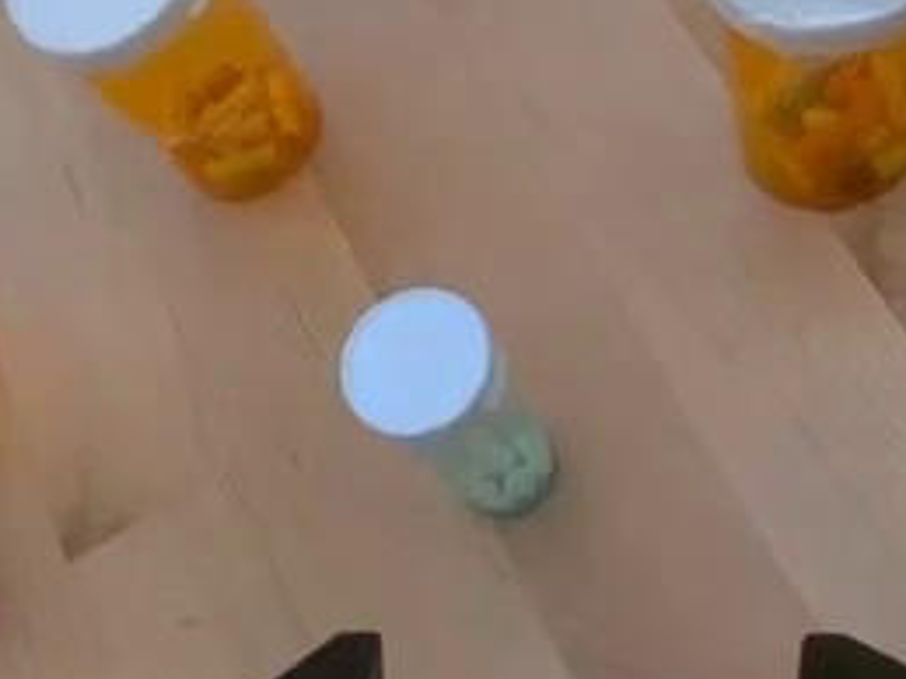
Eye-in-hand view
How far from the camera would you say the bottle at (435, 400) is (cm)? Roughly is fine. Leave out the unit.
18

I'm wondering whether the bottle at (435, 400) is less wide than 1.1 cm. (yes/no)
no

